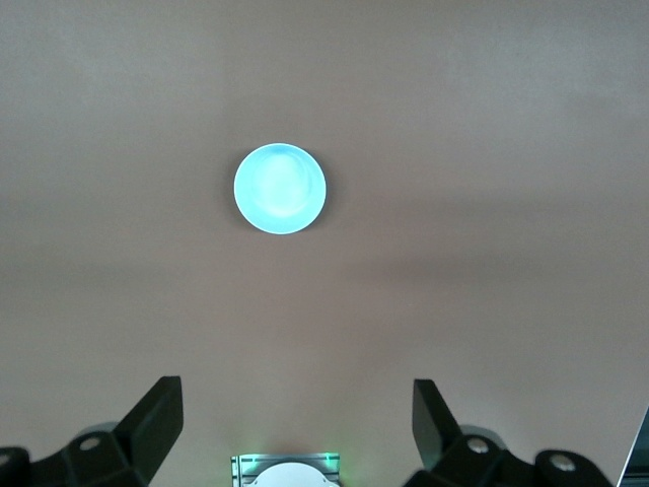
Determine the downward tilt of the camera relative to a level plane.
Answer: 72 deg
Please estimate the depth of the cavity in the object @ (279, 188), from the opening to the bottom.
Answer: 38 mm
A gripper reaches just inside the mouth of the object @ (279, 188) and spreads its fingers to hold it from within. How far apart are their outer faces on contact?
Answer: 112 mm
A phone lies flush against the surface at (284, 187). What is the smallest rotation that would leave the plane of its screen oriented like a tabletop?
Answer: 1 deg
